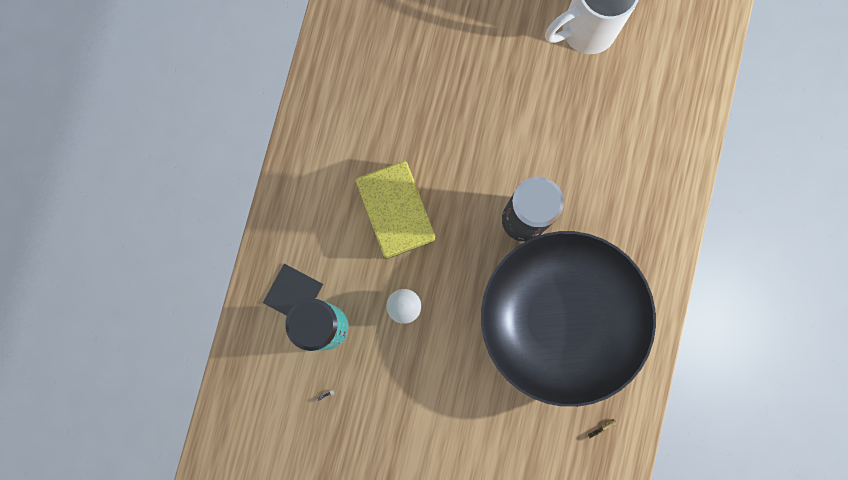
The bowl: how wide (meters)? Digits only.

0.193

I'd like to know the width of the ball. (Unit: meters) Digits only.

0.037

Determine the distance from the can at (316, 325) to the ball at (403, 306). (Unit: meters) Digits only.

0.129

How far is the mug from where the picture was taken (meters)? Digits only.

0.947

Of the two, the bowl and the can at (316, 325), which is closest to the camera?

can

